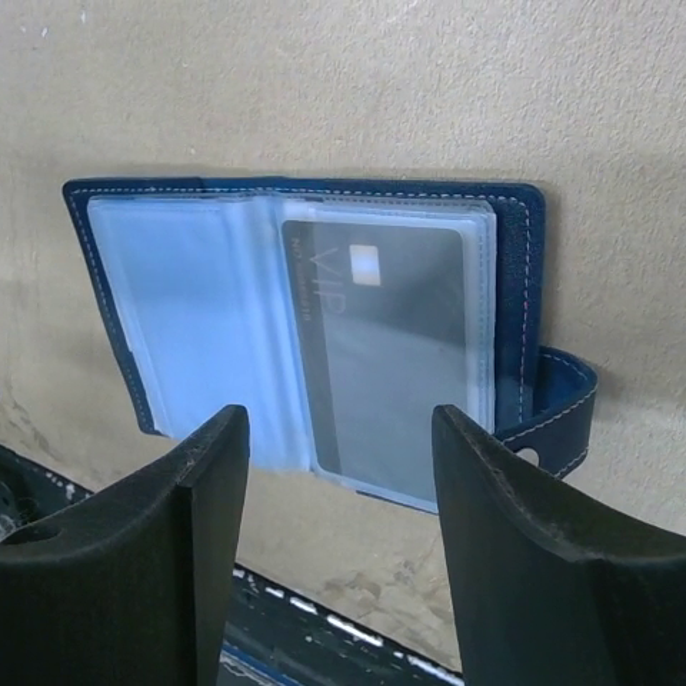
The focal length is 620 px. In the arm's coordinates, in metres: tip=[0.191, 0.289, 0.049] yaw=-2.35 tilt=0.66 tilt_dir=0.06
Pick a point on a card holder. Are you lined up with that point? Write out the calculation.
Card holder: at (210, 250)
Where the gripper would land if lowered straight down: (397, 361)
Offset right in the image ≈ -0.063 m
Offset up in the image ≈ 0.023 m
Image right, in the arm's axes = (cos(yaw), sin(yaw)) = (cos(-2.35), sin(-2.35)) = (-0.703, -0.711)
Image up, in the arm's axes = (-sin(yaw), cos(yaw)) = (0.711, -0.703)
Move = offset right × image right + offset up × image up = -0.063 × (-0.703, -0.711) + 0.023 × (0.711, -0.703) = (0.061, 0.029) m
Target = tip + move = (0.191, 0.289) + (0.061, 0.029) = (0.252, 0.318) m
Length of the move = √(0.061² + 0.029²) = 0.068 m
Lined up (within 0.02 m)? 0.068 ≥ 0.02, so no
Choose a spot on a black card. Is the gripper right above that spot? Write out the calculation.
Black card: at (373, 272)
Where the gripper would land if lowered straight down: (397, 361)
Offset right in the image ≈ -0.008 m
Offset up in the image ≈ 0.025 m
Image right, in the arm's axes = (cos(yaw), sin(yaw)) = (cos(-2.35), sin(-2.35)) = (-0.703, -0.711)
Image up, in the arm's axes = (-sin(yaw), cos(yaw)) = (0.711, -0.703)
Move = offset right × image right + offset up × image up = -0.008 × (-0.703, -0.711) + 0.025 × (0.711, -0.703) = (0.023, -0.012) m
Target = tip + move = (0.191, 0.289) + (0.023, -0.012) = (0.214, 0.277) m
Length of the move = √(0.023² + (-0.012)²) = 0.026 m
Lined up (within 0.02 m)? 0.026 ≥ 0.02, so no
